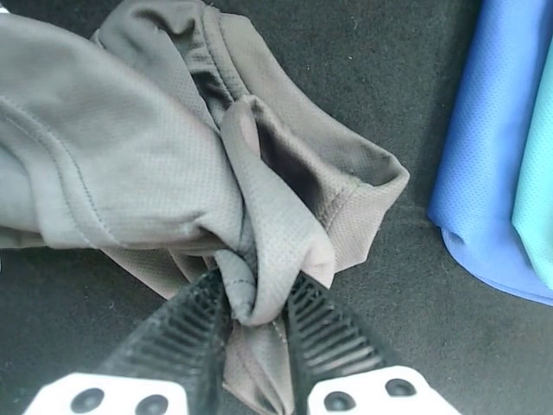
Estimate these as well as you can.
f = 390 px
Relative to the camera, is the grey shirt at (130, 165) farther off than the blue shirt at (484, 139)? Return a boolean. False
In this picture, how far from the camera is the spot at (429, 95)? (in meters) 0.187
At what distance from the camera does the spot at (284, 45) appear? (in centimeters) 18.4
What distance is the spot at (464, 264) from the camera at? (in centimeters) 19.1
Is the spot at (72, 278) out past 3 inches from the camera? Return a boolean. True
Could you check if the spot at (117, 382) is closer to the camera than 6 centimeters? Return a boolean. False
